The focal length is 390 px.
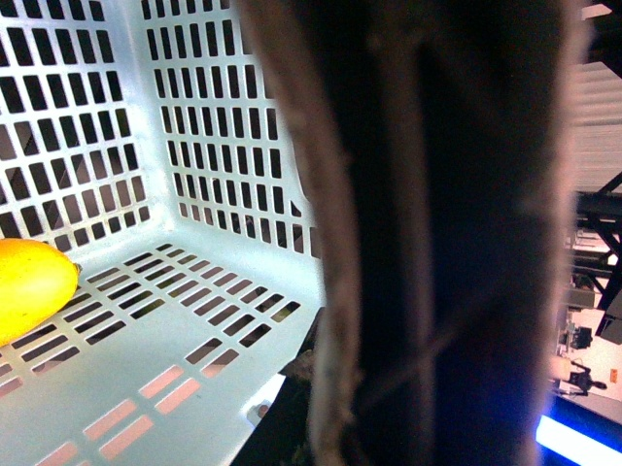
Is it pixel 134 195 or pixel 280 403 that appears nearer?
pixel 280 403

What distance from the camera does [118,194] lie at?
0.309 m

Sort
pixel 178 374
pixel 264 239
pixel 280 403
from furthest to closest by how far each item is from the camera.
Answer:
pixel 264 239
pixel 178 374
pixel 280 403

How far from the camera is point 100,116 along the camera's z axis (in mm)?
282

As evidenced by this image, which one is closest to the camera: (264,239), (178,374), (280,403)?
(280,403)

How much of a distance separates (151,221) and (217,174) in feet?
0.283

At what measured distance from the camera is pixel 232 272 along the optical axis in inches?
11.85

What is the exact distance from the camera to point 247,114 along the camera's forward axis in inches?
10.31

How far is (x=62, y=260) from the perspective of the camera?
0.244m

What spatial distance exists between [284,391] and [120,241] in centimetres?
28.3

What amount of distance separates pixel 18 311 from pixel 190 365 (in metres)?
0.103

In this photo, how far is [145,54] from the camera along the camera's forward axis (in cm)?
28.3

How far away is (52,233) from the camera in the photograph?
27.5 cm

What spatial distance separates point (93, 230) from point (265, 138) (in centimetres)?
15.7

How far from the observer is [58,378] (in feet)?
0.709

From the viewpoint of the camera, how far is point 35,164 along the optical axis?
259mm

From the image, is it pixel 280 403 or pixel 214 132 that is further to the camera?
pixel 214 132

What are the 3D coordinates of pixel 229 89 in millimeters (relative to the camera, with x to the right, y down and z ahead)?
(-54, -100, 262)

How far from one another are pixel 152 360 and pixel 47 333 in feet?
0.274

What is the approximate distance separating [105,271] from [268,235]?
133 millimetres

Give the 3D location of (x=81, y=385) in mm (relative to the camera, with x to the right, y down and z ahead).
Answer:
(-126, 81, 211)

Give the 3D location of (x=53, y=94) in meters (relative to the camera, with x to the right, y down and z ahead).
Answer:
(-0.170, -0.096, 0.256)
